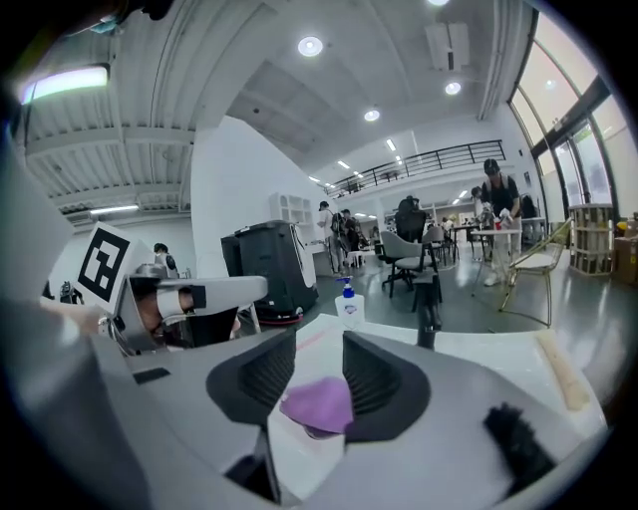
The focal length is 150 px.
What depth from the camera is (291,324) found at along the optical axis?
1.377 meters

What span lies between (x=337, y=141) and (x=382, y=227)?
4.252 meters

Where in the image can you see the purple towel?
(317, 403)

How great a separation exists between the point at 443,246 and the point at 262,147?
420.0cm

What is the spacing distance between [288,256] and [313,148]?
7133mm

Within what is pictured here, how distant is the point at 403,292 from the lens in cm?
170.3

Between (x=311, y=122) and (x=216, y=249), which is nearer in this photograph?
(x=216, y=249)

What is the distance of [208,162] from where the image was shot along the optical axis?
1268 mm

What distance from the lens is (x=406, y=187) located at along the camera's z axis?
4.680 meters

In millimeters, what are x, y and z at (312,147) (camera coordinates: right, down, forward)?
(-466, -5328, 6339)

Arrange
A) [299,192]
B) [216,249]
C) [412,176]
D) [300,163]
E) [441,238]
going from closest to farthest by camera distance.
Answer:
1. [216,249]
2. [441,238]
3. [299,192]
4. [412,176]
5. [300,163]

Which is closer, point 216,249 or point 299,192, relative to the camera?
point 216,249

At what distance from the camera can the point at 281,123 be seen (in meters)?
4.595

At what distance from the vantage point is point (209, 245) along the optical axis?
51.56 inches

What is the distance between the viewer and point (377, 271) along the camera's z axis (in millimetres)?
2993

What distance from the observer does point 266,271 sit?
1377 millimetres

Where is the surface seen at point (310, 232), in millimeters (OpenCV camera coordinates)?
(-268, -577, 3437)

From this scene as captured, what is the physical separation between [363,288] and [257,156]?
10.469 ft
